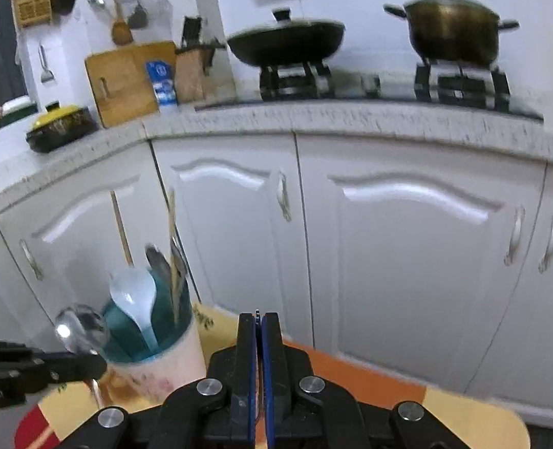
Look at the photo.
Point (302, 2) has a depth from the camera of 919 millimetres.
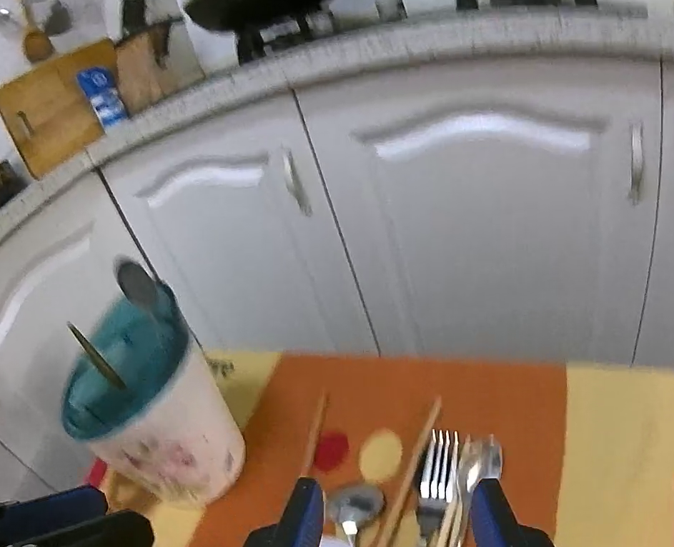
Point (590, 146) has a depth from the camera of 445 millimetres.
